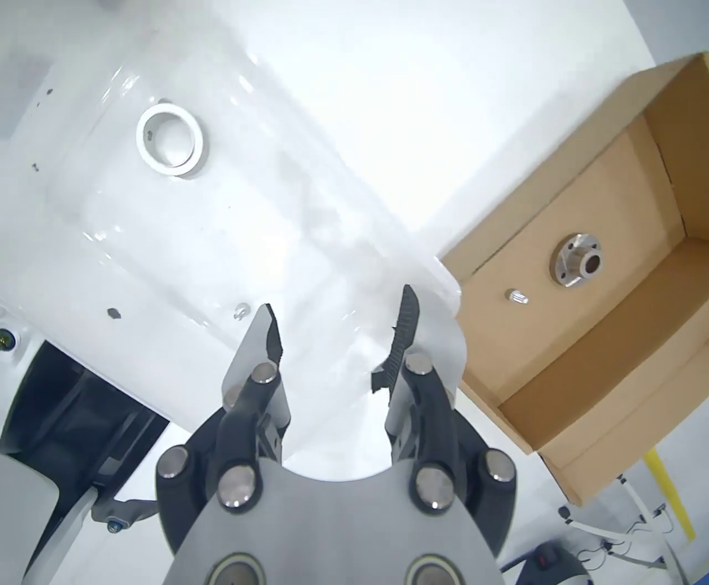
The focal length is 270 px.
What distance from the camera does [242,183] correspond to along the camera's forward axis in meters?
0.226

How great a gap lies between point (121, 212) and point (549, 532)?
8.363 ft

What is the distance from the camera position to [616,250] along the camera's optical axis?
27.8 cm

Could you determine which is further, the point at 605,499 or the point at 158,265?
the point at 605,499

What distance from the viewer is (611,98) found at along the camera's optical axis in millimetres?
217

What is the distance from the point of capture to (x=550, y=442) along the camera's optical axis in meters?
0.272

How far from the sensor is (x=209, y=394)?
0.944 feet

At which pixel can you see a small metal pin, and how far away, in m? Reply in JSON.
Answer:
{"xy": [515, 297], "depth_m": 0.281}

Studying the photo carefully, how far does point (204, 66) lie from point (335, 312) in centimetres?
23.6

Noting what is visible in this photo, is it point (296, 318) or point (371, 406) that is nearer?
point (296, 318)

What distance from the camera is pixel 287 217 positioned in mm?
239

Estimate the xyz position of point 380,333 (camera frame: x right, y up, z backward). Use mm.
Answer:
(37, -42, -285)

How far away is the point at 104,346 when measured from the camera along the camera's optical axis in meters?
0.258

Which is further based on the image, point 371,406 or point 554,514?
point 554,514

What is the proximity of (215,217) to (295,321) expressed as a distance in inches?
4.77

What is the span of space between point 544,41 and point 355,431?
44.4 centimetres

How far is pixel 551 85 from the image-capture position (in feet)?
0.732

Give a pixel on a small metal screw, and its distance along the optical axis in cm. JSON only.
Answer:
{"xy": [241, 313], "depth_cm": 26.3}

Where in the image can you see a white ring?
[169,142]

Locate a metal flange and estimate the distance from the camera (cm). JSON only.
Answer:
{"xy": [576, 260], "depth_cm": 25.9}

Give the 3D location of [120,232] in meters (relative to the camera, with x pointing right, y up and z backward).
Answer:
(-0.196, 0.055, -0.227)
